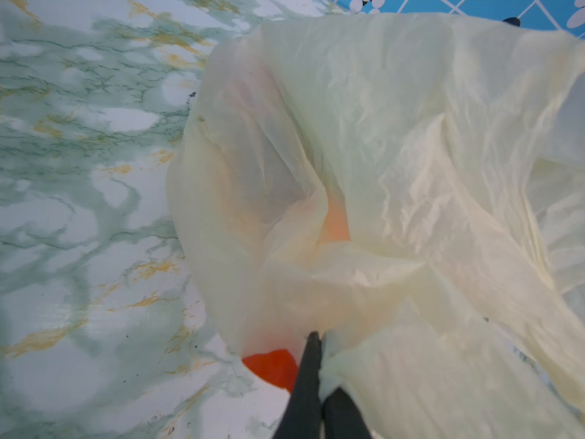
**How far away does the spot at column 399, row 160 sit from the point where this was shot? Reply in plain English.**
From the look of it, the spot at column 399, row 160 is 90 mm from the camera.

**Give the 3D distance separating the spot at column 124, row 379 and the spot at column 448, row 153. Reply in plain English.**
The distance separating the spot at column 124, row 379 and the spot at column 448, row 153 is roughly 234 mm.

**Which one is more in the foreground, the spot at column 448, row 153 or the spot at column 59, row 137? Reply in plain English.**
Measured from the camera, the closer of the spot at column 448, row 153 and the spot at column 59, row 137 is the spot at column 448, row 153.

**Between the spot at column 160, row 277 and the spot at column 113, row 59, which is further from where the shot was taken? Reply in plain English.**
Checking the spot at column 113, row 59 against the spot at column 160, row 277, the farther from the camera turns out to be the spot at column 113, row 59.

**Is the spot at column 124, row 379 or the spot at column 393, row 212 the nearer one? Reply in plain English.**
Depth-wise, of the spot at column 124, row 379 and the spot at column 393, row 212, the nearer is the spot at column 393, row 212.

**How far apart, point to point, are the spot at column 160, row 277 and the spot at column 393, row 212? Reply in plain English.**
The direct distance between the spot at column 160, row 277 and the spot at column 393, row 212 works out to 190 mm.

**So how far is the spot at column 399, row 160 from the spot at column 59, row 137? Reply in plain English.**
The direct distance between the spot at column 399, row 160 and the spot at column 59, row 137 works out to 256 mm.

